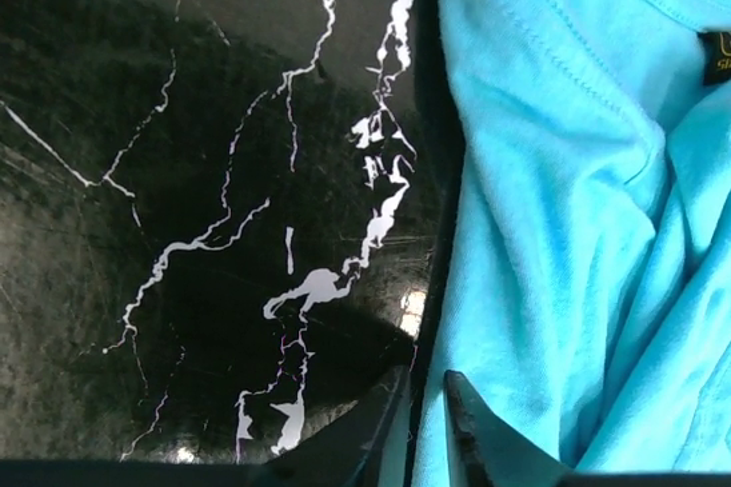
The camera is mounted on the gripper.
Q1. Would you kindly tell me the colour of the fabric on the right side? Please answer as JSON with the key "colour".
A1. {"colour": "light blue"}

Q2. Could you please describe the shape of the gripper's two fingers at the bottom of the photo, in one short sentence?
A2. They are narrow and taper towards their tips.

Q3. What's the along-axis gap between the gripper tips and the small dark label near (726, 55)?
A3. 9.1 centimetres

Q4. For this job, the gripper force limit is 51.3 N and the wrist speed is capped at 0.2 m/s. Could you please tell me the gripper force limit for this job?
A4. 51.3 N

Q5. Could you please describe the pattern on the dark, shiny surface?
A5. White, marble-like veins

